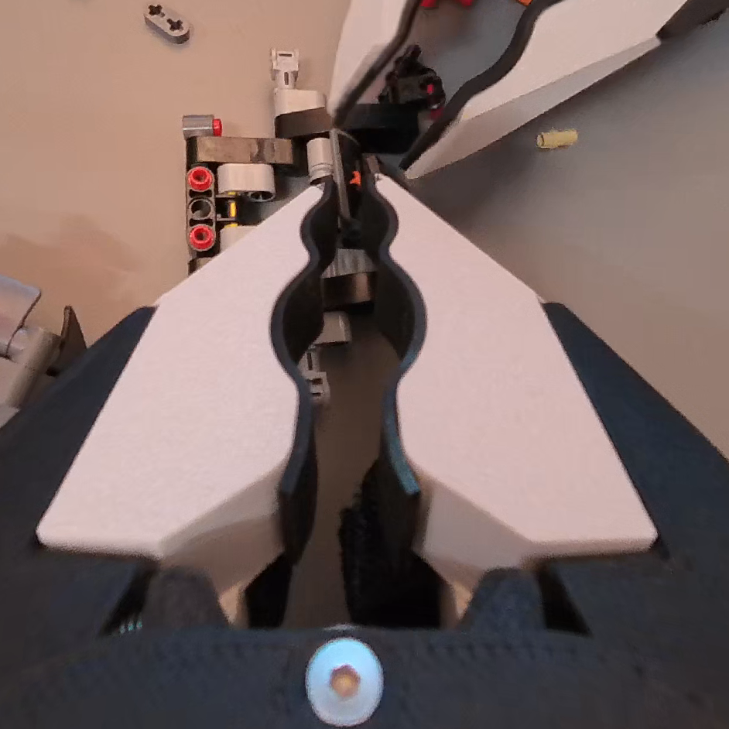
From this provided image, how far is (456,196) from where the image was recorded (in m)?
0.18

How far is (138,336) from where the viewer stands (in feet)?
0.29

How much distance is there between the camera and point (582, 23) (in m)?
0.12

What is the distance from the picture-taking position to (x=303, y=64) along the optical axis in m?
0.18

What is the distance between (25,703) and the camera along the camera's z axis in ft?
0.17

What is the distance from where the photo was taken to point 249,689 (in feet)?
0.18

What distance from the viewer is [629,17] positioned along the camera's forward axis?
0.396ft
